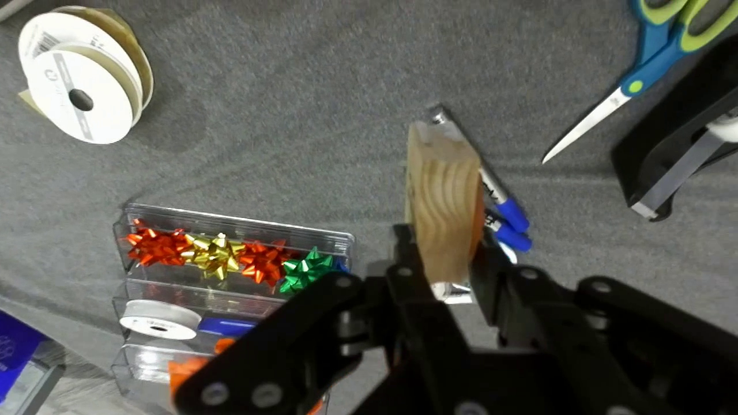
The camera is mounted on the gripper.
In terms of distance to the camera, between the blue-capped markers at pixel (510,215) and the wooden block at pixel (444,201) the larger belongs to the blue-capped markers.
The distance from the camera to the surface at (200,27) comes out to 35.1 cm.
The range from the camera to the surface at (102,355) is 67.0 cm.
The estimated depth of the surface at (132,384) from the camera is 68.5 cm.
Between the surface at (714,121) and the surface at (331,259), the one lying at greater depth is the surface at (331,259).
